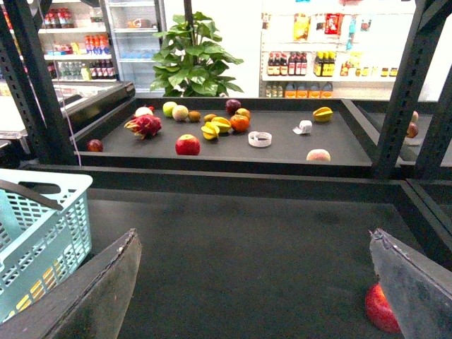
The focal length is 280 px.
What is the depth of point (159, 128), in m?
1.27
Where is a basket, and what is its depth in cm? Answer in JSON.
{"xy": [44, 240], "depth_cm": 50.2}
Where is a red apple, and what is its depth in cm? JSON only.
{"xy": [187, 144], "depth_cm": 105.0}
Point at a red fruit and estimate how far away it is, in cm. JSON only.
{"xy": [145, 125], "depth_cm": 121.1}
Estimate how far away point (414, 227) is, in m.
0.70
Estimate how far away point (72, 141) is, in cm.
103.7
